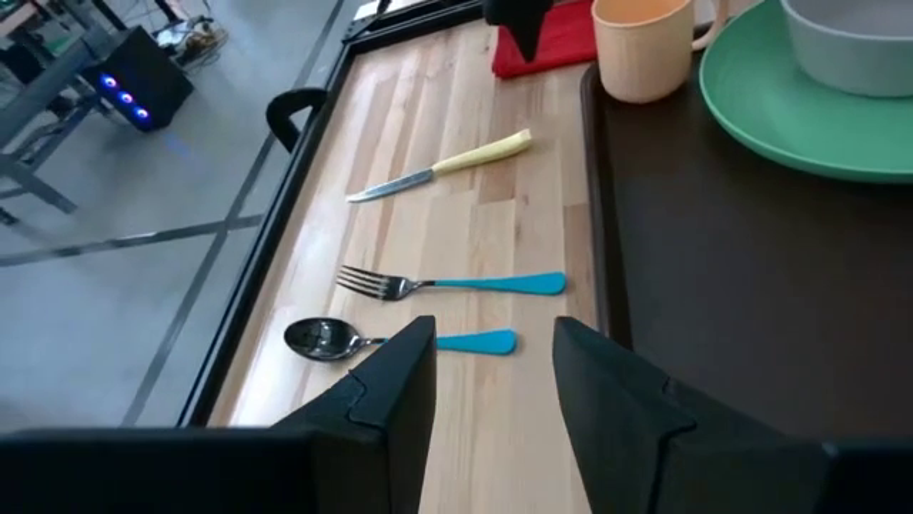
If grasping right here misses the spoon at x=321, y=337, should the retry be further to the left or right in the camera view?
Left
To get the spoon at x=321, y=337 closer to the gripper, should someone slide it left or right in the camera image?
Right
